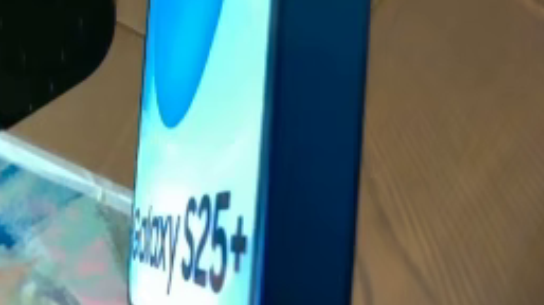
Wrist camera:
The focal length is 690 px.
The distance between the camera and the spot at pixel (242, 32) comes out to 2.8 in.
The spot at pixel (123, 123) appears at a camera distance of 34.2 in.
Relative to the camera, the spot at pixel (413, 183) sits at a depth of 23.4 in.
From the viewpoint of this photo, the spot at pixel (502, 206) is 19.3 in away.
